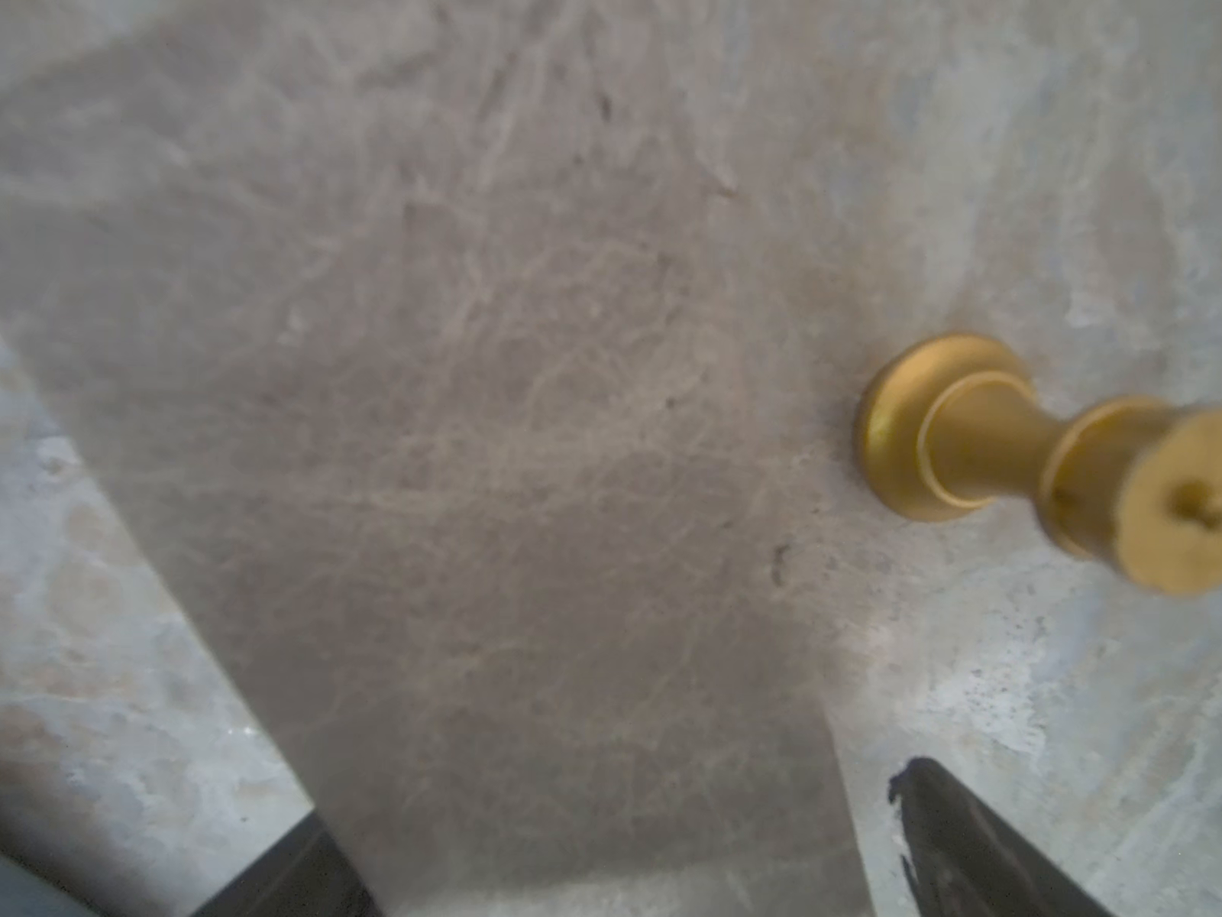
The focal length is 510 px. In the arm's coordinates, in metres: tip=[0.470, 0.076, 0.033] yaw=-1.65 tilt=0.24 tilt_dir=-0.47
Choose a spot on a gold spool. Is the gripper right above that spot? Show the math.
Gold spool: pixel (1071, 459)
Spot straight below the gripper: (647, 729)
Offset right in the picture ≈ 0.043 m
Offset up in the picture ≈ 0.062 m
Picture right, in the arm's axes = (cos(yaw), sin(yaw)) = (cos(-1.65), sin(-1.65)) = (-0.079, -0.997)
Picture up, in the arm's axes = (-sin(yaw), cos(yaw)) = (0.997, -0.079)
Move = offset right × picture right + offset up × picture up = 0.043 × (-0.079, -0.997) + 0.062 × (0.997, -0.079) = (0.058, -0.048) m
Target = tip + move = (0.470, 0.076) + (0.058, -0.048) = (0.528, 0.028) m
Length of the move = √(0.058² + (-0.048)²) = 0.075 m
Lined up (within 0.02 m)? 0.075 ≥ 0.02, so no
